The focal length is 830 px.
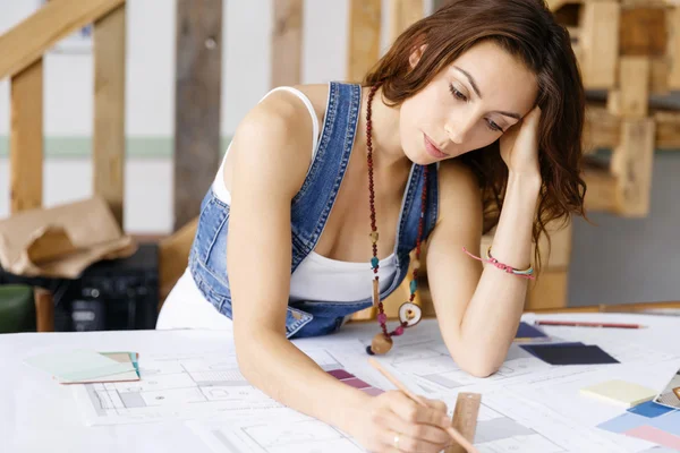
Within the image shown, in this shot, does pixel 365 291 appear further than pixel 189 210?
No

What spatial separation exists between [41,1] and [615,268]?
13.8ft

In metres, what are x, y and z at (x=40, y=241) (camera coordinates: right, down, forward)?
(-1.00, 0.05, 2.79)

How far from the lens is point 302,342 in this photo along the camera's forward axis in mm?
1606

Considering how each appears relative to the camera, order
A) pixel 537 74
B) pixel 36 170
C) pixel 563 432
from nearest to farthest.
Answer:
pixel 563 432, pixel 537 74, pixel 36 170

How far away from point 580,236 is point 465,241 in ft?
8.21

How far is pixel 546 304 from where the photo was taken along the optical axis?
3289 millimetres

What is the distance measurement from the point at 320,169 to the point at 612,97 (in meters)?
1.81

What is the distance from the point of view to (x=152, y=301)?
2.94 meters

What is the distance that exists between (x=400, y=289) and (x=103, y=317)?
1.05 metres

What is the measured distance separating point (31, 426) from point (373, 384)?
54 centimetres

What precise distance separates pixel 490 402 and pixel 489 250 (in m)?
0.37

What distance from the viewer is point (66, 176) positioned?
19.4ft

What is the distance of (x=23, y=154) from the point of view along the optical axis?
2.97 metres

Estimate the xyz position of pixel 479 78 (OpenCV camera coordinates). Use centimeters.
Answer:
(24, -25, 140)

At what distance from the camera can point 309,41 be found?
5844mm

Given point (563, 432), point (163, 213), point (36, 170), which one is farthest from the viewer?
point (163, 213)

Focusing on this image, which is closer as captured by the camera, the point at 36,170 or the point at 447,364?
the point at 447,364

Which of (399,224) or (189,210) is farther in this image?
(189,210)

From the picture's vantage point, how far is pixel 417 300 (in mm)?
1905

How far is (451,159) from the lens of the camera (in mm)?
1764

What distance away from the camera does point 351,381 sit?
4.52 feet

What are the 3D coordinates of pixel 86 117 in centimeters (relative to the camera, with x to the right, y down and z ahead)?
(-179, -77, 588)
